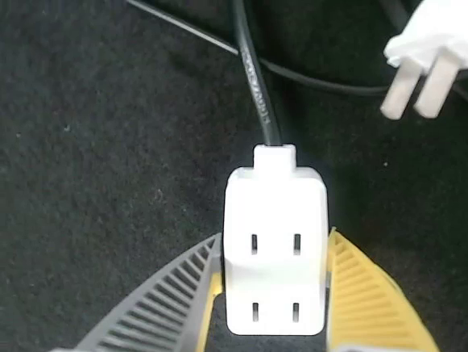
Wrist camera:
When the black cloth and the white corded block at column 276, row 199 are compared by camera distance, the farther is the black cloth.
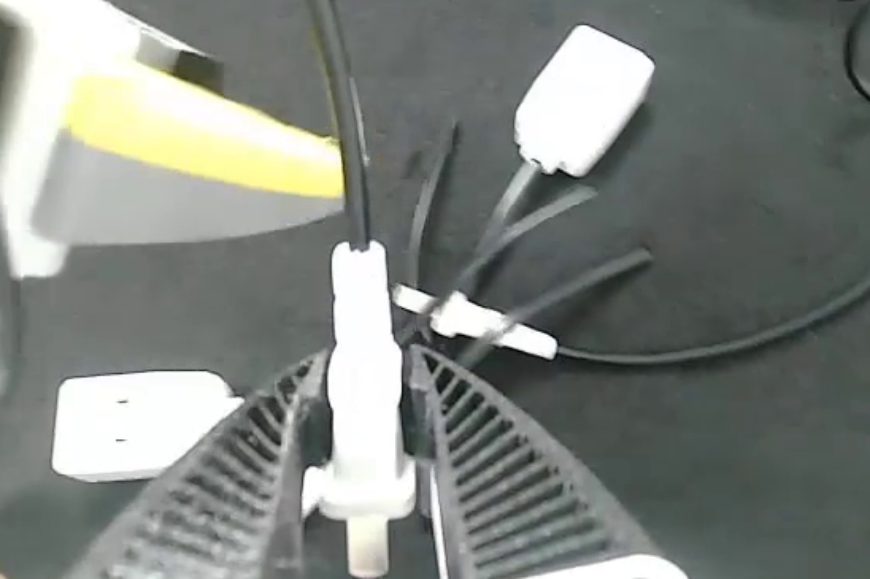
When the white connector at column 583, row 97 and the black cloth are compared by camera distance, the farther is the white connector.
